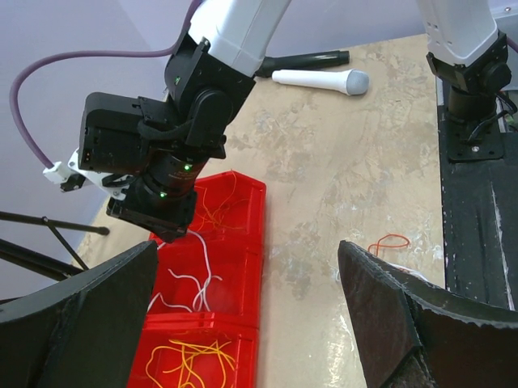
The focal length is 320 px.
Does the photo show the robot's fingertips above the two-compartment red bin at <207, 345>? Yes
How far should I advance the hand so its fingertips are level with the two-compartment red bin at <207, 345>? 0.06m
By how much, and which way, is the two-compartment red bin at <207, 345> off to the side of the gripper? Left by 0.07m
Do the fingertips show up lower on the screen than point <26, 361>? No
